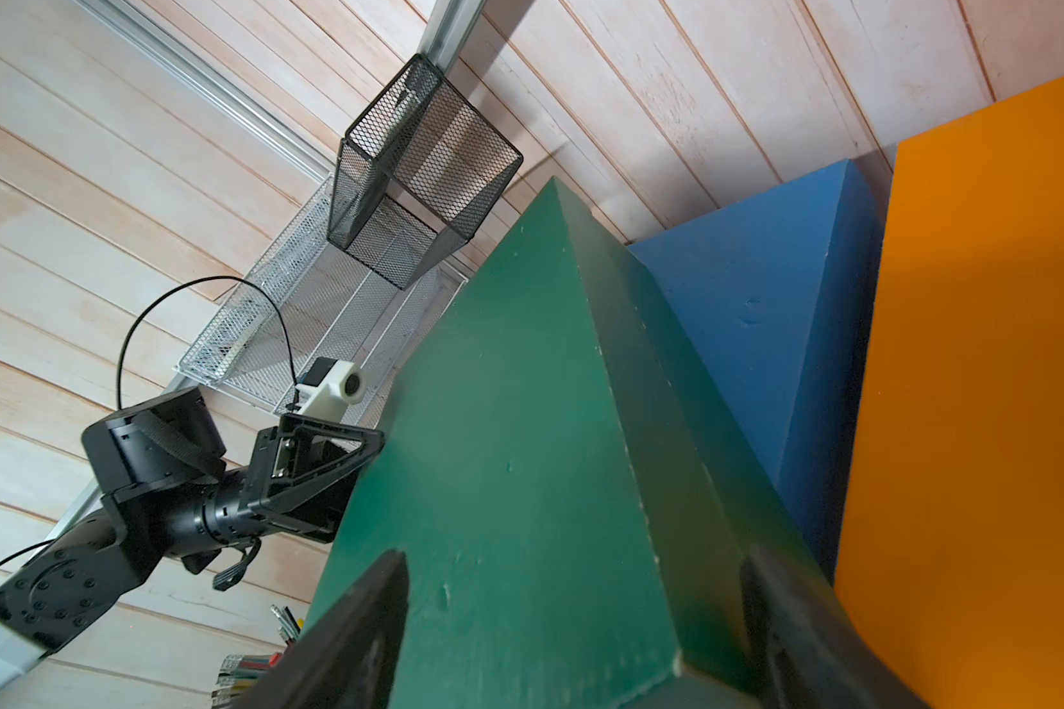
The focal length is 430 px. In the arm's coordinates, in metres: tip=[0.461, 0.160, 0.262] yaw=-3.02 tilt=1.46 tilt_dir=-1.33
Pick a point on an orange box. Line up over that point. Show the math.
Orange box: pixel (1027, 562)
Where the gripper would land: (599, 583)
Offset right in the picture ≈ 0.069 m
Offset up in the picture ≈ 0.023 m
Picture right, in the arm's axes = (cos(yaw), sin(yaw)) = (cos(-3.02), sin(-3.02)) = (-0.993, -0.121)
Picture up, in the arm's axes = (-sin(yaw), cos(yaw)) = (0.121, -0.993)
Move = offset right × picture right + offset up × picture up = 0.069 × (-0.993, -0.121) + 0.023 × (0.121, -0.993) = (-0.066, -0.031) m
Goal = tip + move = (0.461, 0.160) + (-0.066, -0.031) = (0.395, 0.129) m
Length of the move = √((-0.066)² + (-0.031)²) = 0.073 m
Lined up before moving (within 0.02 m)? 0.073 ≥ 0.02, so no
